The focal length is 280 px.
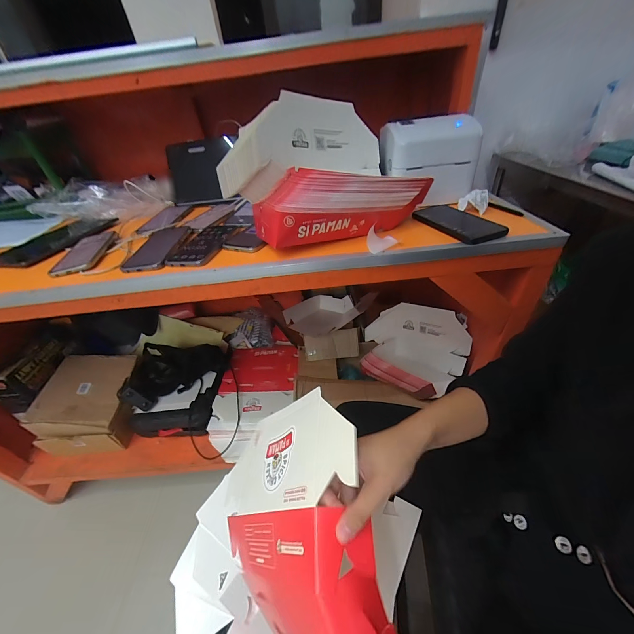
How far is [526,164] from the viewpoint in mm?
997

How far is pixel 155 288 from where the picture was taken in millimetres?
488

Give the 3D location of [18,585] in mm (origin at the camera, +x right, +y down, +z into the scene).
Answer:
(-909, 818, 861)

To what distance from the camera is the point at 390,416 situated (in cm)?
63.9

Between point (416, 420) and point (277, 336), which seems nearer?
point (416, 420)

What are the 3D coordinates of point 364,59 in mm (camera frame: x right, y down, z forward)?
(114, -623, 685)

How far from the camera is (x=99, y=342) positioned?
1131 millimetres

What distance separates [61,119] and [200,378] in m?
0.84

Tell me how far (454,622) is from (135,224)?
102.0cm

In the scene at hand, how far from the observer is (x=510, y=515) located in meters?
0.31

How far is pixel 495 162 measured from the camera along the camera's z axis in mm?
990

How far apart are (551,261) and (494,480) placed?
38.0 cm

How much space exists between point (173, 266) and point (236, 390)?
618 millimetres

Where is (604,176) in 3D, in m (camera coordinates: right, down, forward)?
(0.701, -0.342, 0.689)

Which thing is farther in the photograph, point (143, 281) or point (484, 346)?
point (484, 346)

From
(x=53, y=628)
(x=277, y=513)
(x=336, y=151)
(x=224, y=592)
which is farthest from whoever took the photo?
(x=53, y=628)

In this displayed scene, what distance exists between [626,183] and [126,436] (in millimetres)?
1533

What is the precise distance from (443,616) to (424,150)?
31.61 inches

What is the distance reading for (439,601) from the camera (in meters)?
0.45

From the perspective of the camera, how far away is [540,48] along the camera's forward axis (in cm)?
82.4

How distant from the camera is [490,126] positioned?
90.7 cm

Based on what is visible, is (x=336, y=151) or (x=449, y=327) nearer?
(x=336, y=151)

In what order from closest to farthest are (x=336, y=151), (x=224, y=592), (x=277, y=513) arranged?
(x=277, y=513) → (x=224, y=592) → (x=336, y=151)
